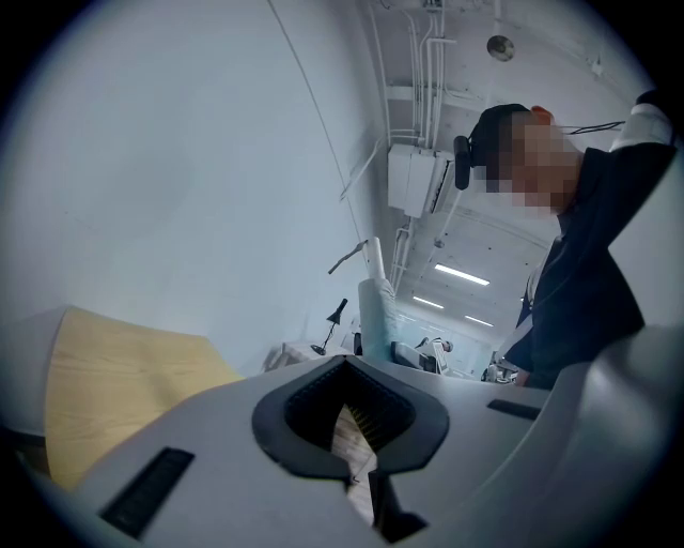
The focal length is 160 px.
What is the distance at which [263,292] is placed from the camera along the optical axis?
35.29 inches

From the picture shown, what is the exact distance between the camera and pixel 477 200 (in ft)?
6.162

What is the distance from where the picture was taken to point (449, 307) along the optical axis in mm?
5577

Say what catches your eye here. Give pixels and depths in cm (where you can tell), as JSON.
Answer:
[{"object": "umbrella", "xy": [377, 304], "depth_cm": 26.8}, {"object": "table", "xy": [117, 375]}]

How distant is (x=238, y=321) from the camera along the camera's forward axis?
0.783 meters

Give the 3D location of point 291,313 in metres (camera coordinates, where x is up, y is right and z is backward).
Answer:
(-0.305, -0.397, -1.212)

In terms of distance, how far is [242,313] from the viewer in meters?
0.789

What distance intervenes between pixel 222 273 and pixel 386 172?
7.249ft

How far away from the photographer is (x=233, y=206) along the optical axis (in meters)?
0.578

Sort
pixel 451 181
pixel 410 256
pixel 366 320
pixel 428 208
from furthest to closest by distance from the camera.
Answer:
pixel 410 256
pixel 428 208
pixel 451 181
pixel 366 320

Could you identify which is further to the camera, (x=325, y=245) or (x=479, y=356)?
(x=479, y=356)

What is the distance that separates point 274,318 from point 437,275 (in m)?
5.204

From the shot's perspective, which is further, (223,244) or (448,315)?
(448,315)

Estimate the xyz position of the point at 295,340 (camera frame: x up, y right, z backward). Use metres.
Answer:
(-0.609, -0.424, -1.381)

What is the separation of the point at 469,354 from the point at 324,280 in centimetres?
688.7

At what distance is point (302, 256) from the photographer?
1124mm

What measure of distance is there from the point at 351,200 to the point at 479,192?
1.920 metres

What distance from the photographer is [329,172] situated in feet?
3.470
